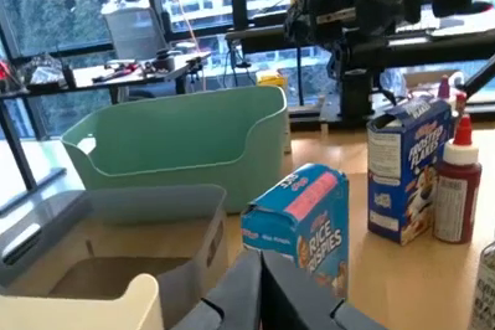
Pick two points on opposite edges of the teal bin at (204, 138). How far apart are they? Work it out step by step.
True size ≈ 24.4 cm
Edges: (76, 169), (283, 144)
Size in the image = √((283 − 76)² + (169 − 144)²) = 209 px
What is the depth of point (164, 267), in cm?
42.2
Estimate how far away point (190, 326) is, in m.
0.07
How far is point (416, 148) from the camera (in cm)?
35.6
